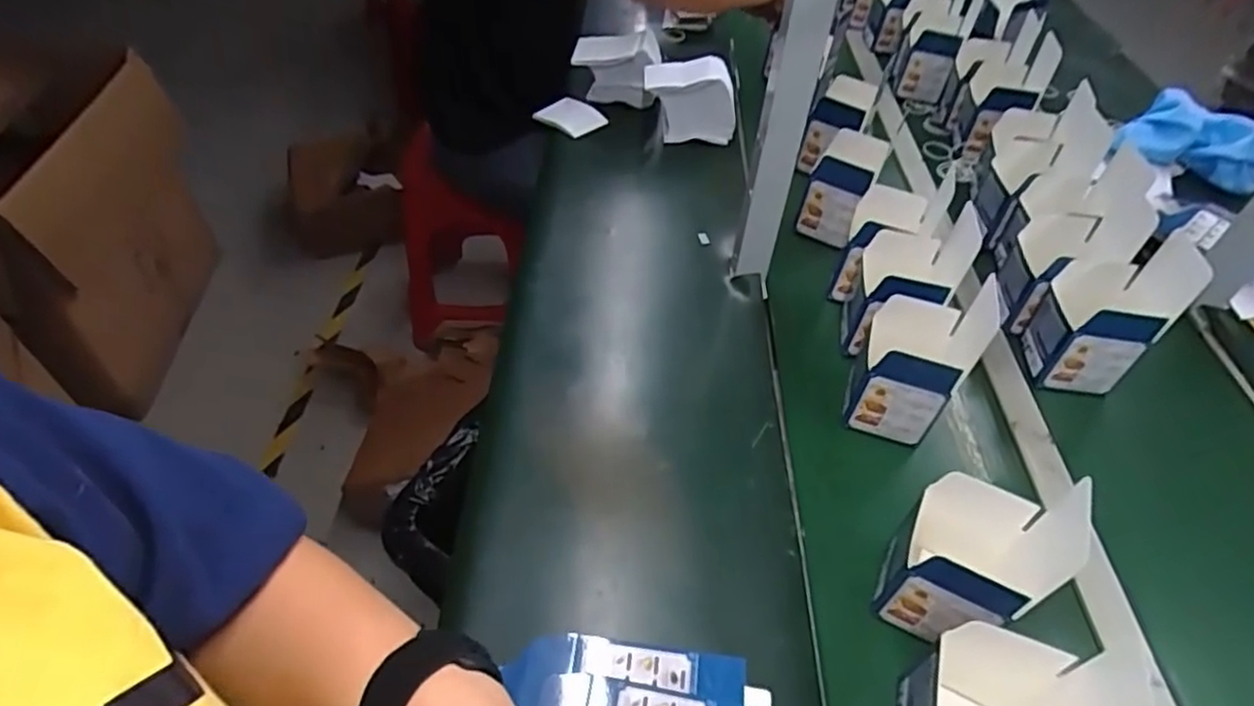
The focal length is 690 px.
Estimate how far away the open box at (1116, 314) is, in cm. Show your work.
Opposite edges: (1177, 234), (1035, 384)
Physical span: about 22.1 cm
Apparent span = sqrt((1177 - 1035)^2 + (384 - 234)^2) = 207 px
Distance = focal length * physical span / apparent span = 690 * 22.1 / 207 = 73.7 cm
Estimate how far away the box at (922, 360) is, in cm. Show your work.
Opposite edges: (991, 274), (880, 437)
Physical span: about 20.1 cm
Apparent span = sqrt((991 - 880)^2 + (437 - 274)^2) = 197 px
Distance = focal length * physical span / apparent span = 690 * 20.1 / 197 = 70.4 cm
